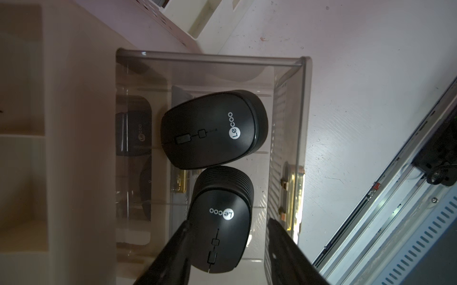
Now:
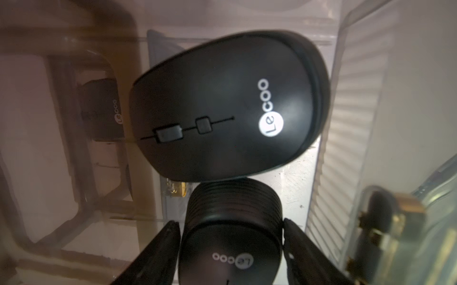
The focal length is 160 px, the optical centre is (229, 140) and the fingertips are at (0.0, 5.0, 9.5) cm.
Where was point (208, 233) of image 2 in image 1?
[207, 195]
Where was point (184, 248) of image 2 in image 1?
[193, 205]
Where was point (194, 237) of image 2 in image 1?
[199, 198]
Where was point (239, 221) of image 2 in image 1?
[225, 188]
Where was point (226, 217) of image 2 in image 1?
[218, 186]
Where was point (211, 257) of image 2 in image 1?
[208, 211]
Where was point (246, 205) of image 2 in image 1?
[229, 180]
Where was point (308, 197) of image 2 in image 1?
[267, 186]
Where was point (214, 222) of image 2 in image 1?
[211, 189]
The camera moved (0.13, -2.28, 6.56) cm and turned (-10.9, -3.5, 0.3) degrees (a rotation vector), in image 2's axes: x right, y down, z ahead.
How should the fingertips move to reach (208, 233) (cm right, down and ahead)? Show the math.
Match in image 1: (207, 195)
Lens distortion: small
Without the rotation = (207, 195) rotated by (10.9, 3.5, -0.3) degrees = (218, 163)
Shift in y = 163 - 233 = -70 px
Pixels from centre = 163 - 140 = 23 px
Depth = (focal length × move down - pixels from centre × move ahead) / shift = (160 × (-2.28) - 23 × 6.56) / (-70) = (-364.8 - 150.88) / (-70) = -515.68 / (-70) = 7.4 cm
Right of the camera ≈ -1.0 cm
Down from the camera ≈ 4.0 cm
Offset = (right, down, depth) - fingertips = (-1.0, 4.0, 7.4) - (0.0, 5.0, 9.5) = (-1.0, -1.0, -2.1) cm
Between the fingers? no
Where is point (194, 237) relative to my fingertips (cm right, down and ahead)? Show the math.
Match in image 1: (199, 198)
Lens distortion: small
Without the rotation = (199, 198) rotated by (10.9, 3.5, -0.3) degrees = (210, 165)
Shift in y = 165 - 237 = -72 px
Pixels from centre = 165 - 140 = 25 px
Depth = (focal length × move down - pixels from centre × move ahead) / shift = (160 × (-2.28) - 25 × 6.56) / (-72) = (-364.8 - 164) / (-72) = -528.8 / (-72) = 7.3 cm
Right of the camera ≈ -1.6 cm
Down from the camera ≈ 4.2 cm
Offset = (right, down, depth) - fingertips = (-1.6, 4.2, 7.3) - (0.0, 5.0, 9.5) = (-1.6, -0.8, -2.2) cm
Between the fingers? maybe
